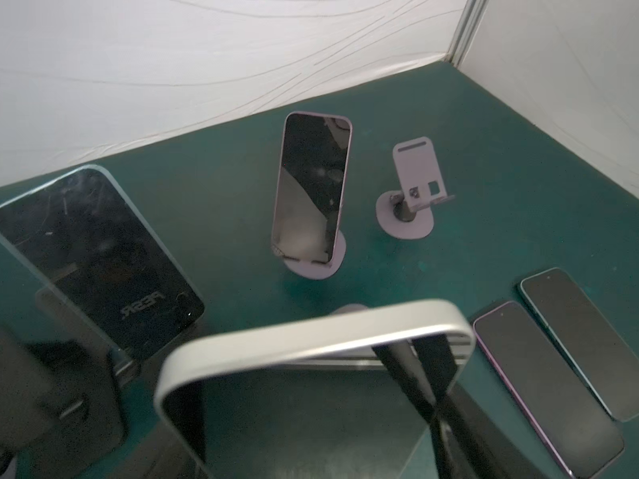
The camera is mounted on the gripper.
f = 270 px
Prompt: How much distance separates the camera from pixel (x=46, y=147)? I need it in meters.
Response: 0.40

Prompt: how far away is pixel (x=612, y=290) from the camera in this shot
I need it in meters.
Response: 0.35

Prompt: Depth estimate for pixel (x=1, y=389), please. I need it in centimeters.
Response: 19

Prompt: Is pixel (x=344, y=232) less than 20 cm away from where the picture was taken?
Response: No

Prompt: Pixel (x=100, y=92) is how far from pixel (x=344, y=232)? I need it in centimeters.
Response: 40

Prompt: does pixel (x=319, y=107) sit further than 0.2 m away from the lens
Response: Yes

